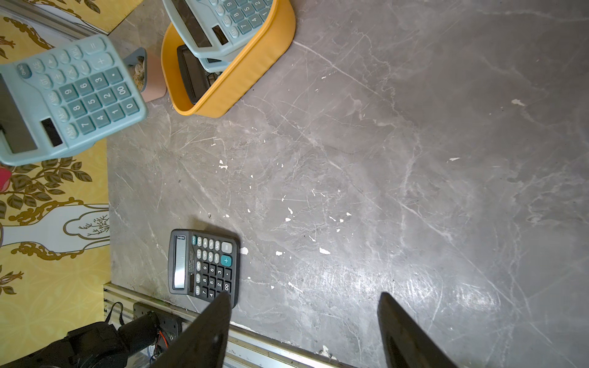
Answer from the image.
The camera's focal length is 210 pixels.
**Robot, how far up or down in your own frame do you need to shift to line up with the light-blue calculator located at (x=70, y=97)?**
Estimate: 6.4 cm up.

**How far must I push the gripper forward so the fingertips line up with the light-blue calculator located at (x=70, y=97)?**
20.7 cm or so.

**Along the gripper's axis, how far is the black calculator located at (x=203, y=254) ahead of the jaws?**
The black calculator located at (x=203, y=254): 22.7 cm.

**The light-blue calculator located at (x=70, y=97), relative to the gripper: left side or right side?**
I'd say left.

